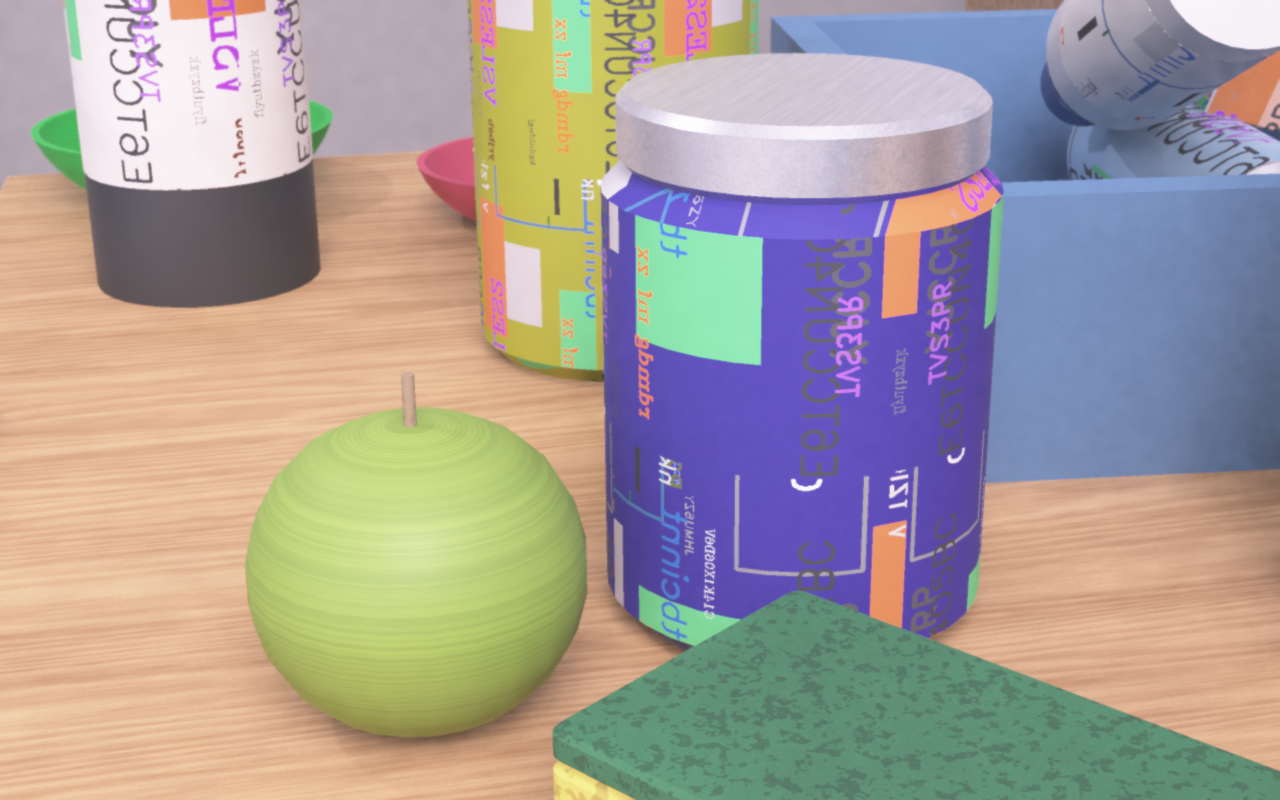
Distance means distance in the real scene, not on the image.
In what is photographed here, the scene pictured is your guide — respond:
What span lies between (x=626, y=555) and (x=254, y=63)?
0.895 feet

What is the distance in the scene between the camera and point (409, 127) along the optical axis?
400.8 centimetres

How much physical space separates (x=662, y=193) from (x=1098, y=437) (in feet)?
0.544

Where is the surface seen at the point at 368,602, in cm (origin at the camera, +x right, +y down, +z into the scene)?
(-4.8, 3.6, 32.7)

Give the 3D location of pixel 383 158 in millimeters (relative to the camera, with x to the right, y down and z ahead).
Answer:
(-111, -104, 797)

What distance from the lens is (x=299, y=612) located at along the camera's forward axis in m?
0.332

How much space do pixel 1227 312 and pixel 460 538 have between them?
0.225m

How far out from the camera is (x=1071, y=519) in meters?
0.449

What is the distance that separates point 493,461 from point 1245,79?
0.365m

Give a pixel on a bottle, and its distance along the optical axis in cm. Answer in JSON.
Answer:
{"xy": [1149, 56], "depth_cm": 51.6}

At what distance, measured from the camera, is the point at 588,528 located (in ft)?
1.466

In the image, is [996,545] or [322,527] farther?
[996,545]

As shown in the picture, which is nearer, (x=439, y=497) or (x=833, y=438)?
(x=439, y=497)

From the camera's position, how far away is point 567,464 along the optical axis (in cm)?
48.3

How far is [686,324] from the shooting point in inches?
14.00

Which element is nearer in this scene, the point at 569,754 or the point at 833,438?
the point at 569,754

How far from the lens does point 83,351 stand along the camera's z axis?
569 mm

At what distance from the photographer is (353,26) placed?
3.857 metres
